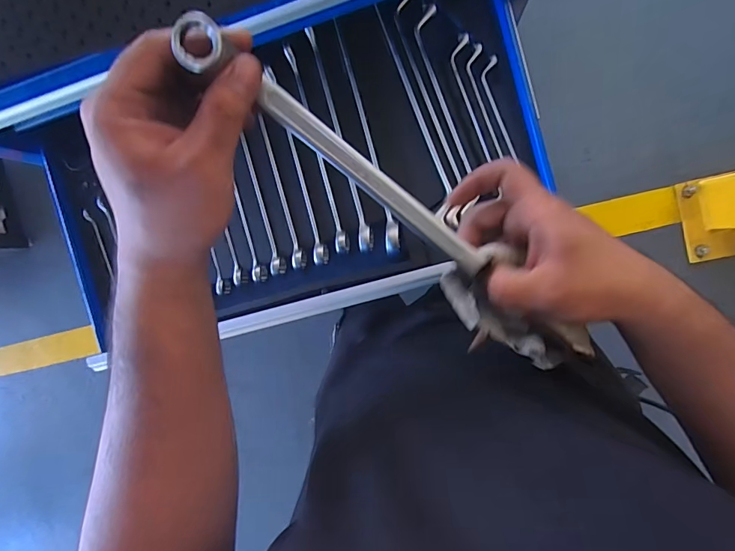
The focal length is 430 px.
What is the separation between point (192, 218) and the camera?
0.742 ft

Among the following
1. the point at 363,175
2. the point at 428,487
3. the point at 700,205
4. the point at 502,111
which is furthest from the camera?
the point at 700,205

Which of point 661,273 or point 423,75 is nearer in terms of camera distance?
point 661,273

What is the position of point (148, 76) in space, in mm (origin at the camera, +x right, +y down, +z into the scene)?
(-109, -99, 212)

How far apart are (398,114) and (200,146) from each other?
1.152ft

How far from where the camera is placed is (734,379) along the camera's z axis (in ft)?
0.873

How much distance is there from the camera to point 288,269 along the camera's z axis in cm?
55.1

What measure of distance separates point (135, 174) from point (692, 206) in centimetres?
142.9

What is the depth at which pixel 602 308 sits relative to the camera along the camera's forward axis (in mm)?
269

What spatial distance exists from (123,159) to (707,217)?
145.4 cm

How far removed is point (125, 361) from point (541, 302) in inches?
9.96

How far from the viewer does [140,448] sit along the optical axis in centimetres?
25.8

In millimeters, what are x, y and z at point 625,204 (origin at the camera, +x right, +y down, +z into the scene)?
(733, -204, 1225)

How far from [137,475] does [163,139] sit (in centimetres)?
19.7

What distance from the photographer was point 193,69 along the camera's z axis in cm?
20.7

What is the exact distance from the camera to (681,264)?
1.234m

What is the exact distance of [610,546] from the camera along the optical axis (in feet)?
0.579

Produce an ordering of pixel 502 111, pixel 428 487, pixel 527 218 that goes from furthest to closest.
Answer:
pixel 502 111
pixel 527 218
pixel 428 487

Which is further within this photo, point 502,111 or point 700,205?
point 700,205

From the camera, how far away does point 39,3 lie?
14.86 inches

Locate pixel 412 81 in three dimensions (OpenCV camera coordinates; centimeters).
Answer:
(5.3, -22.9, 50.6)

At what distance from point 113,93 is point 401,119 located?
365 mm

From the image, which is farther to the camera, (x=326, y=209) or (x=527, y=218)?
(x=326, y=209)
